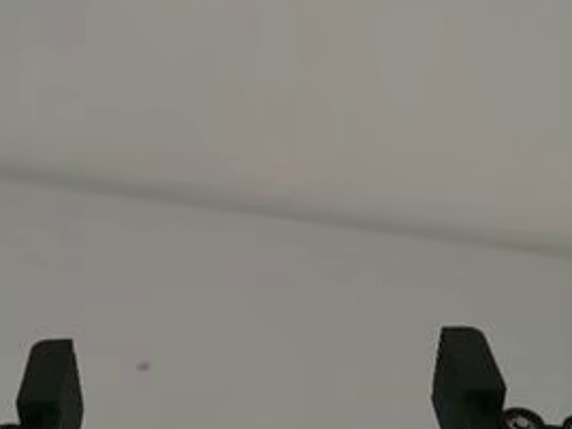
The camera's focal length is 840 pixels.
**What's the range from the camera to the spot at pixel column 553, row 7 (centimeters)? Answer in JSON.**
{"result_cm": 48.2}

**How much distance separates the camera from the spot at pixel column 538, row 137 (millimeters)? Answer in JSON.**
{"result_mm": 521}

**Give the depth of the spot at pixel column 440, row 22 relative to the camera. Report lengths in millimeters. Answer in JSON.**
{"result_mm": 491}

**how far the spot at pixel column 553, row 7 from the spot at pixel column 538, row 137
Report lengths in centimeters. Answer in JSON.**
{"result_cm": 7.9}

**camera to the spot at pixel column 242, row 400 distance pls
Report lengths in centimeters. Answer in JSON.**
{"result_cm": 41.9}

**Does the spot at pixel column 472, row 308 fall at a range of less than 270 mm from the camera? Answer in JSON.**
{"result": false}

